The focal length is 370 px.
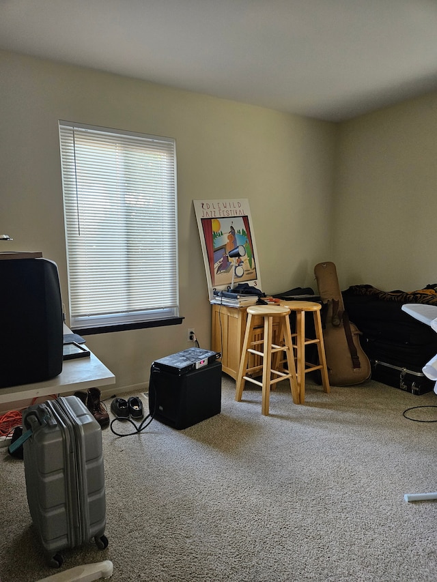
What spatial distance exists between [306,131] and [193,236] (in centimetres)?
171

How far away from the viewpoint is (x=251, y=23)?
206 centimetres

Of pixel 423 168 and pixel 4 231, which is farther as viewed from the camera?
pixel 423 168

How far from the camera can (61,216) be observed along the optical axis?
2.65 m

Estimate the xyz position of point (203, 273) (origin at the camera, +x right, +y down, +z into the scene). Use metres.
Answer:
(-0.13, -0.15, 3.35)

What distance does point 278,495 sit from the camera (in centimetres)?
180

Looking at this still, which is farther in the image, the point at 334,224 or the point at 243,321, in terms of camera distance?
the point at 334,224

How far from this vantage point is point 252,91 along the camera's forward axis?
307cm

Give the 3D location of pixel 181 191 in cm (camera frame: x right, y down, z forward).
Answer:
(-31, -84, 315)

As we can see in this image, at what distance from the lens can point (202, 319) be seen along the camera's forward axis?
11.1 feet

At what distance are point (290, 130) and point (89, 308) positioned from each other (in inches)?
101

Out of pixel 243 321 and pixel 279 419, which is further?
pixel 243 321

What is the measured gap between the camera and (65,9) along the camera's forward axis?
193 centimetres

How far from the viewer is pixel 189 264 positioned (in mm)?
3268

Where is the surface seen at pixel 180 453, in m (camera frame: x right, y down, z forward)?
(-0.22, 0.94, 2.16)

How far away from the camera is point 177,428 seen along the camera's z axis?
2.44m

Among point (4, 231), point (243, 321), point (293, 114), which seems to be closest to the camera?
point (4, 231)

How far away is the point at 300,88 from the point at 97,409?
290 centimetres

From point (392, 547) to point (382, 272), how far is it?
2719mm

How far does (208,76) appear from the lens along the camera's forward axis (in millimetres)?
2779

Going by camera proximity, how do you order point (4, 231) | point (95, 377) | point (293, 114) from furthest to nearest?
point (293, 114)
point (4, 231)
point (95, 377)

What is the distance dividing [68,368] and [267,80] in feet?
8.44

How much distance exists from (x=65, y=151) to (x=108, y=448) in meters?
2.01
